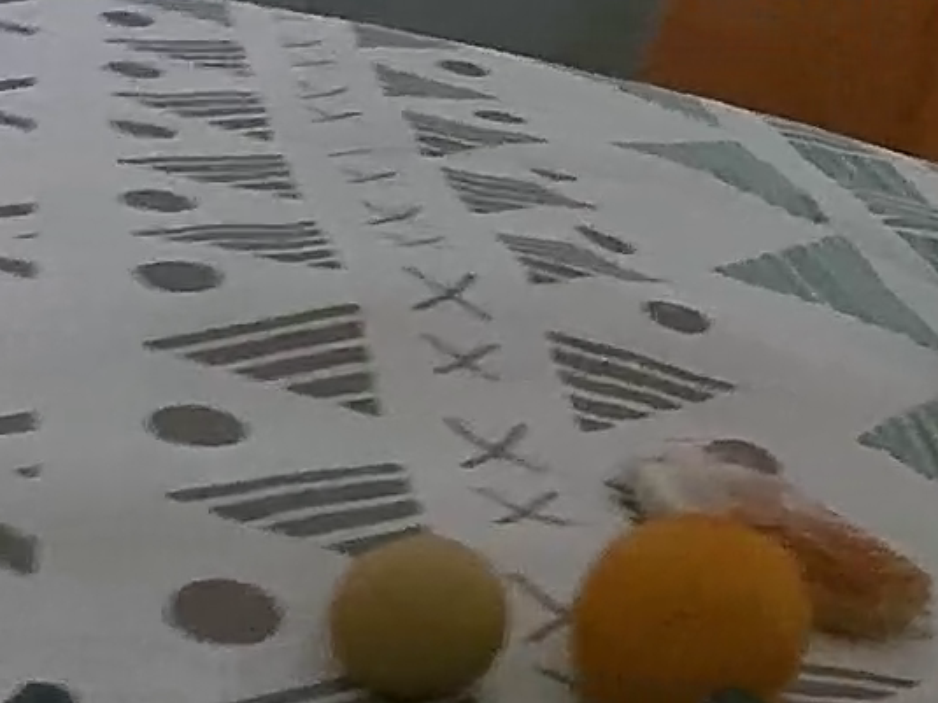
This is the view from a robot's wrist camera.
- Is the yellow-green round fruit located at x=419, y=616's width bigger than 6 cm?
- No.
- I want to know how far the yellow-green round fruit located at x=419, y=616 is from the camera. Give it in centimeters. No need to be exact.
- Estimated at 20 cm.
